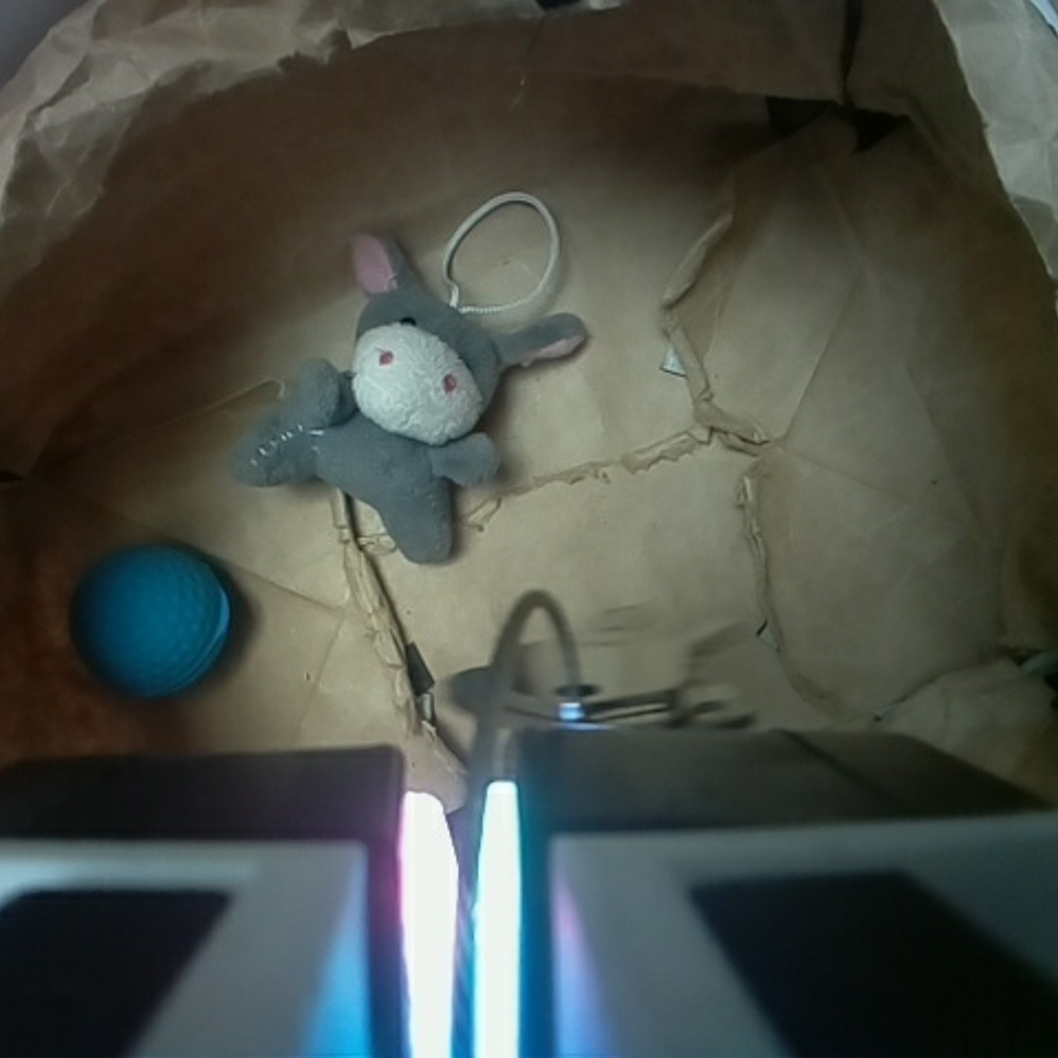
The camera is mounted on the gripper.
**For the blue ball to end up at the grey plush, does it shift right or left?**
Right.

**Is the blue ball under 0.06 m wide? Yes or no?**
Yes.

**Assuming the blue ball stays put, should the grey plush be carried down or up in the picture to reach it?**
Down.

